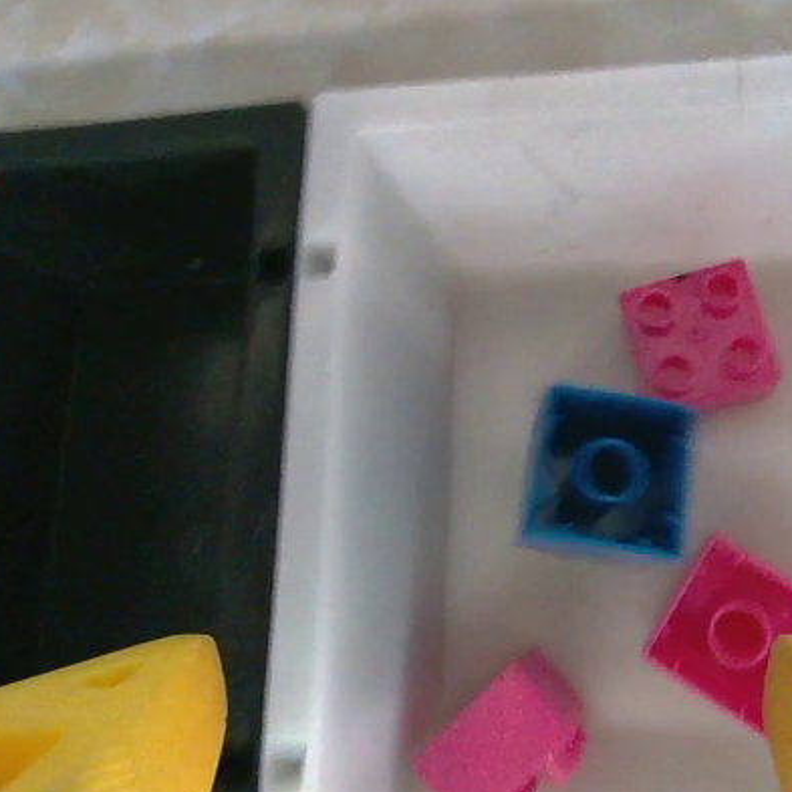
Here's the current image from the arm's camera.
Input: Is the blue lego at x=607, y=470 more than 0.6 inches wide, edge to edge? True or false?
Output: True
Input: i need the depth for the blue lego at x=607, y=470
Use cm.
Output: Around 17.7 centimeters
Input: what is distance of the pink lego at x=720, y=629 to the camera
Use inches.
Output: Around 6.8 inches
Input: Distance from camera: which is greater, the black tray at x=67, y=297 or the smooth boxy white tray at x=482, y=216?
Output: The black tray
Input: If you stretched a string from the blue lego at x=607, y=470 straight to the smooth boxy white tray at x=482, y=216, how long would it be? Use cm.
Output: Around 6.6 centimeters
